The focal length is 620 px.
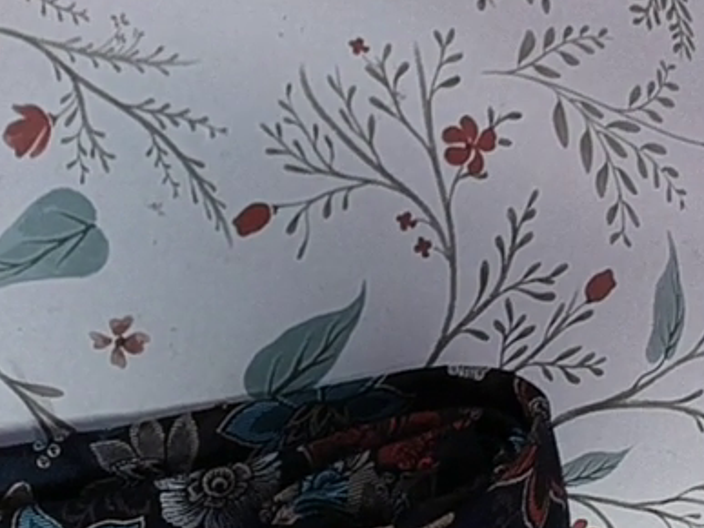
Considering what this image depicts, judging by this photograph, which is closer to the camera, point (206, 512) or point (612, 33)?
point (206, 512)

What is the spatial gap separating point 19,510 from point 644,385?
15.1 cm

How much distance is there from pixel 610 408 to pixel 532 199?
0.186 ft

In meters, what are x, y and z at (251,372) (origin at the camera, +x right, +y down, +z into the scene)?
(-0.021, 0.023, 0.128)

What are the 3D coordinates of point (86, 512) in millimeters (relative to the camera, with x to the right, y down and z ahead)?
(-52, 49, 108)

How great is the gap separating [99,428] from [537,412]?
0.292 ft

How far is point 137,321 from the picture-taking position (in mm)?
123

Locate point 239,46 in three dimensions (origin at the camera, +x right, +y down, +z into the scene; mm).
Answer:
(-24, -47, 126)

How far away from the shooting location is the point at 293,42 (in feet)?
0.422

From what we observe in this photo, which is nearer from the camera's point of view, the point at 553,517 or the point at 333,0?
the point at 553,517

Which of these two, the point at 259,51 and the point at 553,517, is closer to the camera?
the point at 553,517

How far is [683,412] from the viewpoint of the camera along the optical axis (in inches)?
5.97

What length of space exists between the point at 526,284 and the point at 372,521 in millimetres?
66

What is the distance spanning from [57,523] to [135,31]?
104 millimetres

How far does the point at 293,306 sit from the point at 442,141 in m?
0.049

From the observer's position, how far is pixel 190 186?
0.125 metres

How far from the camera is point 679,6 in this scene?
0.150 m

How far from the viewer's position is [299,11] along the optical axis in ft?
0.422

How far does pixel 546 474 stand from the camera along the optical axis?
101mm

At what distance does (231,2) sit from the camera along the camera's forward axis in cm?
12.6

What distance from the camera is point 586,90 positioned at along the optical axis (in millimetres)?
143
